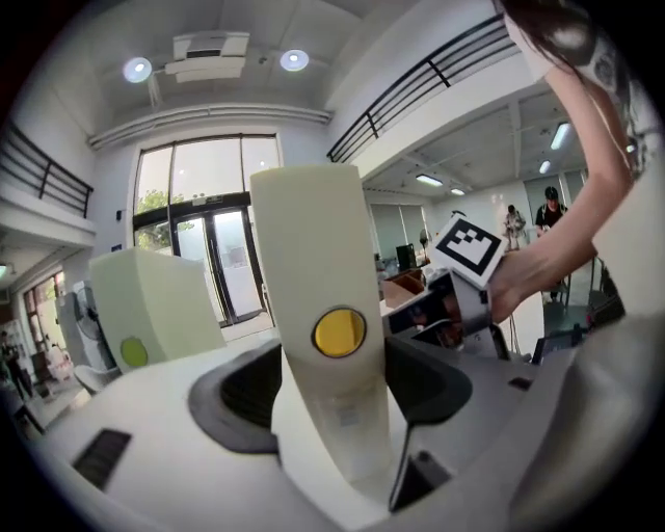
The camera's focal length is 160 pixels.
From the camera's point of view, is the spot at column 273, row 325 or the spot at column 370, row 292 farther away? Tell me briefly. Probably the spot at column 273, row 325.
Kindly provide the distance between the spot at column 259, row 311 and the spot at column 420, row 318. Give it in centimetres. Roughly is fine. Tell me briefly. Around 357 cm, point to point.
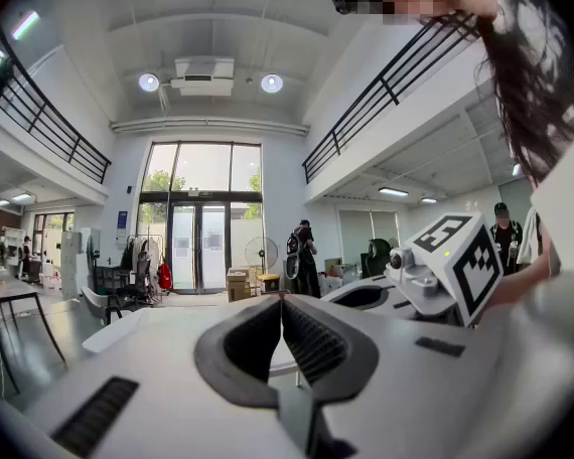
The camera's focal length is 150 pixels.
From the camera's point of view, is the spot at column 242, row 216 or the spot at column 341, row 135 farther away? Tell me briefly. Probably the spot at column 242, row 216.
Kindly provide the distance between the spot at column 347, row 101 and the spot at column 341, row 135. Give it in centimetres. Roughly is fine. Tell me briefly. Around 77 cm, point to point.
